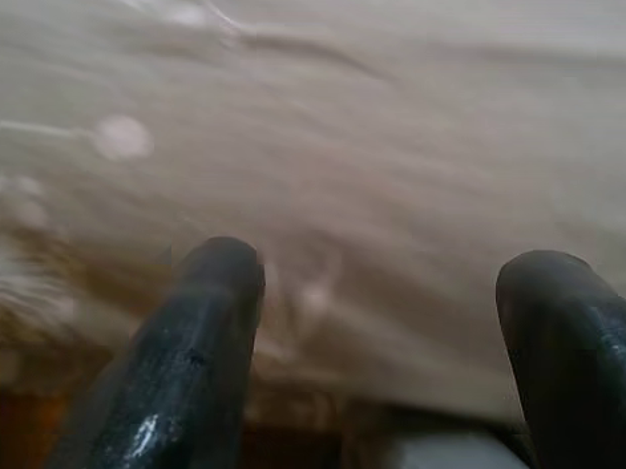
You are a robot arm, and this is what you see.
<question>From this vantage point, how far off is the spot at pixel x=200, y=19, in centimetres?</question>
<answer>24 cm or so.</answer>
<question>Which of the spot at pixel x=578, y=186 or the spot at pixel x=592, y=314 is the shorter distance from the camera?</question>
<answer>That would be the spot at pixel x=592, y=314.</answer>
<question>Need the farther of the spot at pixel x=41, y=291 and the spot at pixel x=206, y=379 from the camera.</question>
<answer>The spot at pixel x=41, y=291 is the more distant one.</answer>
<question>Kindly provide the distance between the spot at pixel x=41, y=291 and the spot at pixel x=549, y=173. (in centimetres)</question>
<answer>Close to 21 cm.</answer>
